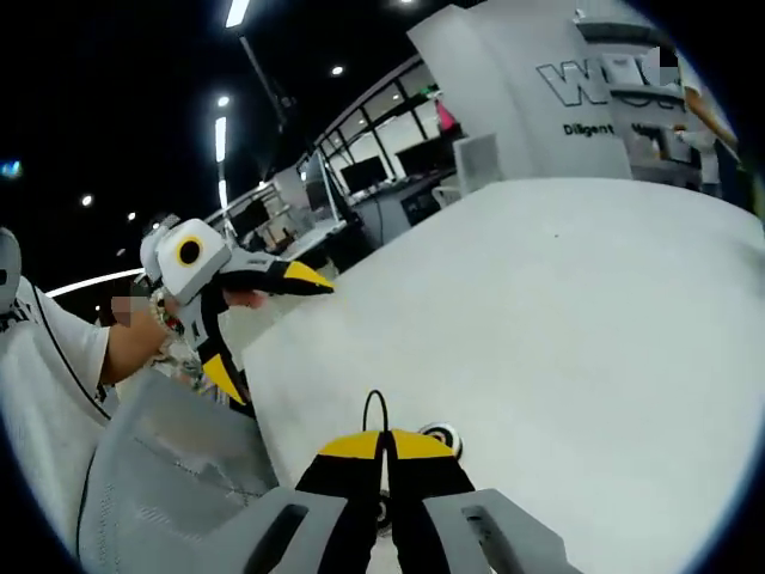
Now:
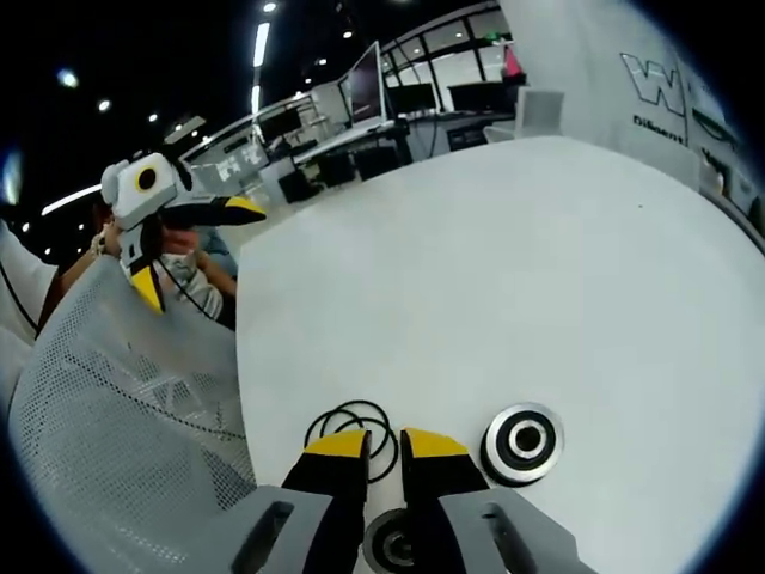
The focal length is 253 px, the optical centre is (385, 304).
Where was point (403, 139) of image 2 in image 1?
[359, 232]
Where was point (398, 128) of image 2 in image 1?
[351, 225]
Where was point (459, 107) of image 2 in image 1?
[409, 171]
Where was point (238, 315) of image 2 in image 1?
[257, 404]
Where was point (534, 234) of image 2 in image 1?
[457, 304]
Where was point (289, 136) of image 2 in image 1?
[260, 230]
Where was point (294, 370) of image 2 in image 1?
[307, 431]
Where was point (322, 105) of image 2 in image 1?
[284, 193]
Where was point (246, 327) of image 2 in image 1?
[266, 411]
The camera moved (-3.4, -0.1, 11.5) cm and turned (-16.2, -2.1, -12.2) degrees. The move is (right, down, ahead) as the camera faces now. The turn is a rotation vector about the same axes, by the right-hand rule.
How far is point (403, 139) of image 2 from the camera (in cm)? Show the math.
In image 1: (359, 232)
Lens distortion: too large to triangulate
Depth ~ 64.4 cm
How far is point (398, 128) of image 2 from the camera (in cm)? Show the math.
In image 1: (351, 225)
Lens distortion: too large to triangulate
Depth ~ 55.9 cm
